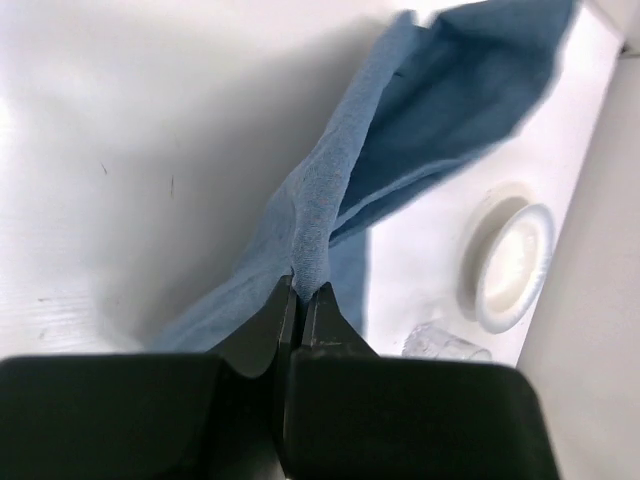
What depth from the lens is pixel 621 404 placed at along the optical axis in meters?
0.728

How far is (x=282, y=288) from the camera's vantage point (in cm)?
13.1

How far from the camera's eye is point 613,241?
28.95 inches

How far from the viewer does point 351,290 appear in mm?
404

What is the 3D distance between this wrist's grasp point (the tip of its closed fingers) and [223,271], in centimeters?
19.5

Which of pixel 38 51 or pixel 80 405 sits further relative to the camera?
pixel 38 51

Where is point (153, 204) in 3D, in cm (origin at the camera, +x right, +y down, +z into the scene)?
(-11.9, -2.8, 28.0)

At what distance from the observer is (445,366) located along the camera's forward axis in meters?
0.034

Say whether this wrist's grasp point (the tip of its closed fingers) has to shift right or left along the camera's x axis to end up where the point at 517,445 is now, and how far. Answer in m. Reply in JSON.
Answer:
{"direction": "right", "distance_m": 0.021}

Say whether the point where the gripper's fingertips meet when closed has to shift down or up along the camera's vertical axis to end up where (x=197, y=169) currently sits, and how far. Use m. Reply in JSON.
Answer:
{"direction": "up", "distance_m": 0.071}

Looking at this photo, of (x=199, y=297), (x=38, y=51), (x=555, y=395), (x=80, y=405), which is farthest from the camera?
(x=555, y=395)

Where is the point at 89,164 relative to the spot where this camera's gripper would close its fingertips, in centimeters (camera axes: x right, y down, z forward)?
(-14.2, -6.7, 10.1)

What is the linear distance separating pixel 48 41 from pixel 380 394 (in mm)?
278

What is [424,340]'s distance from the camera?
531mm

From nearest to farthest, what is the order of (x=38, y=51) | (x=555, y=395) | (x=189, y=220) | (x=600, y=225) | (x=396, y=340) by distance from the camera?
(x=38, y=51) < (x=189, y=220) < (x=396, y=340) < (x=600, y=225) < (x=555, y=395)

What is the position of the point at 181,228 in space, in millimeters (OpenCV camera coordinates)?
(-105, -11, 296)

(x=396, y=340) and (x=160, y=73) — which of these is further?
(x=396, y=340)

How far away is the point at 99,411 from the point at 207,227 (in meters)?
0.287

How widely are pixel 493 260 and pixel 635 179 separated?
352 mm

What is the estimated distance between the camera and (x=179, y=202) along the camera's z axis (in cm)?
28.9

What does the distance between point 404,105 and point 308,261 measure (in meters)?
0.251

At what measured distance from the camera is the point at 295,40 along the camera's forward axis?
12.12 inches

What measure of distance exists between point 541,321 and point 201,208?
2.622 feet

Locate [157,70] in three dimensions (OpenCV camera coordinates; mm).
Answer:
(-107, -114, 257)

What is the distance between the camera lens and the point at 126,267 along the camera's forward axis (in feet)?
0.926

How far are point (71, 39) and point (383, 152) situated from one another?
231mm

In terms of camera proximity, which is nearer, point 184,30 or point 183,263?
point 184,30
